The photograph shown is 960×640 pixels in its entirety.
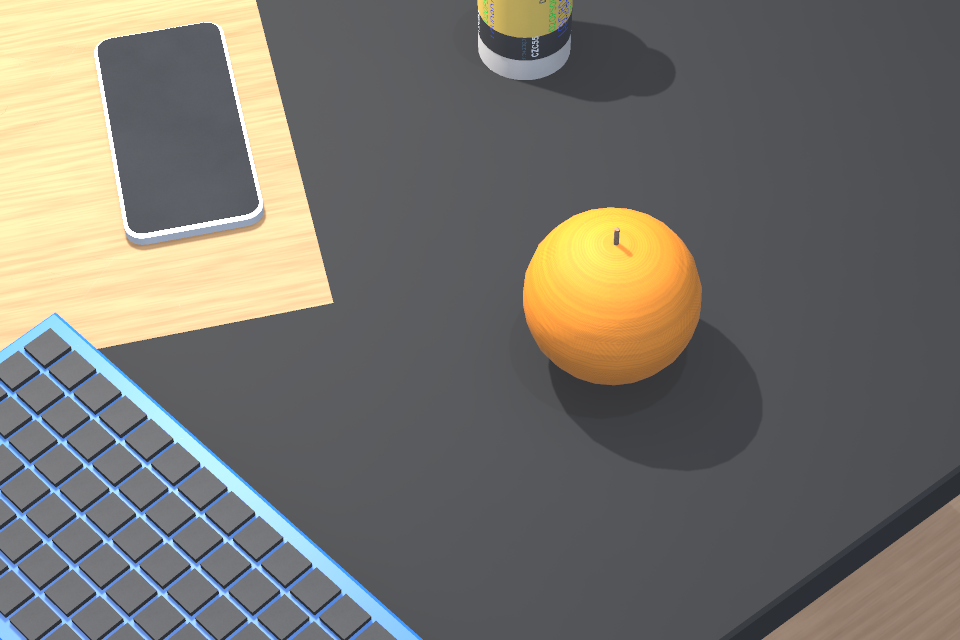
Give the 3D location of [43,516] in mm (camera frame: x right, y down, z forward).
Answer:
(-196, 88, 896)

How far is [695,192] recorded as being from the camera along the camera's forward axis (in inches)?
40.77

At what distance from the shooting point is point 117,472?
2.987ft

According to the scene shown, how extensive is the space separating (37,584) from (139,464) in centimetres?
7.4

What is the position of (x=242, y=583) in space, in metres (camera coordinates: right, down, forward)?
(-0.104, 0.115, 0.875)

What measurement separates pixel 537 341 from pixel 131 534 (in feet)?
0.68

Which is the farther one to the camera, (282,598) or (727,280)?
(727,280)

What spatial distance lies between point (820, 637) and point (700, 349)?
723 mm

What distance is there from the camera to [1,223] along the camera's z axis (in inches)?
40.35

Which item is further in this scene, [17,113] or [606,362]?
[17,113]

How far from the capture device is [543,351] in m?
0.94

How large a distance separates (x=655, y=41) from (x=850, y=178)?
140 mm

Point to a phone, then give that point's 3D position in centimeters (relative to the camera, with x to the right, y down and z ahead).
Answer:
(177, 134), at (-15.9, -9.8, 105.1)

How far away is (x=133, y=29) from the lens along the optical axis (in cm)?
111.1

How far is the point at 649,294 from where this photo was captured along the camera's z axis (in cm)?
90.5

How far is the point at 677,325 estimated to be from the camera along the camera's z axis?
0.92 metres

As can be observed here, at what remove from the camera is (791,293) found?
0.99 meters

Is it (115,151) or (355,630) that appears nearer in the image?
(355,630)
